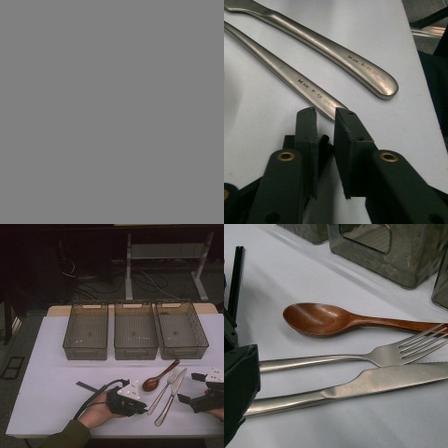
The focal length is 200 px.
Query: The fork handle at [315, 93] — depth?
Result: 125 millimeters
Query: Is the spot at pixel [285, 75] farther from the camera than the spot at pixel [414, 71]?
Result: no
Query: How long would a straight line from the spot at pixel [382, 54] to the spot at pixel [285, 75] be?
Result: 75 millimeters
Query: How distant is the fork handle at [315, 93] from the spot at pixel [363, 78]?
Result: 34 millimeters
